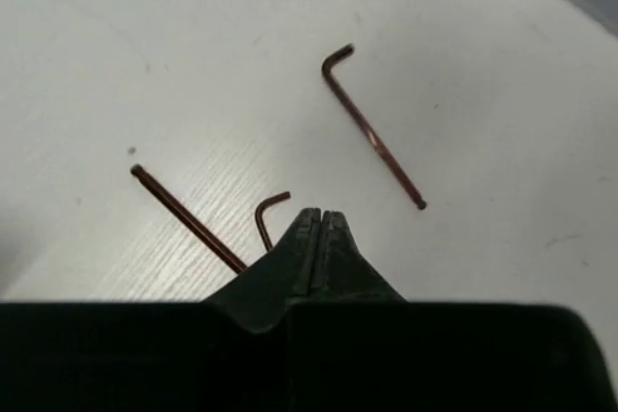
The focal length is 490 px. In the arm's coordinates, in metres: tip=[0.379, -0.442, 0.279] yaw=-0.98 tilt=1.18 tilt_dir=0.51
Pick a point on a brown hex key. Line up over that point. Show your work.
Brown hex key: at (347, 49)
Where the gripper would land: (274, 278)
Gap right in the image ≈ 0.057 m
Gap up in the image ≈ 0.207 m
Image right, in the arm's axes = (cos(yaw), sin(yaw)) = (cos(-0.98), sin(-0.98)) = (0.557, -0.830)
Image up, in the arm's axes = (-sin(yaw), cos(yaw)) = (0.830, 0.557)
Move = gap right · image right + gap up · image up = 0.057 · (0.557, -0.830) + 0.207 · (0.830, 0.557) = (0.204, 0.068) m
New position = tip + move = (0.379, -0.442) + (0.204, 0.068) = (0.583, -0.374) m
Distance to move = √(0.204² + 0.068²) = 0.215 m
Lined up before moving (within 0.02 m)? 0.215 ≥ 0.02, so no
